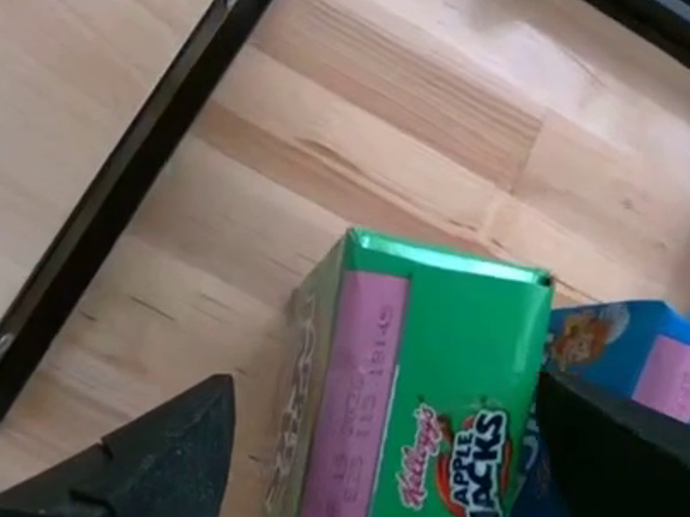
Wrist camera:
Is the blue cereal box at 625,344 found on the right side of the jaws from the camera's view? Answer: yes
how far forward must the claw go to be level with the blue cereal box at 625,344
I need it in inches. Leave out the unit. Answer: 0.3
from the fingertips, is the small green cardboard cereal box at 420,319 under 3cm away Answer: yes
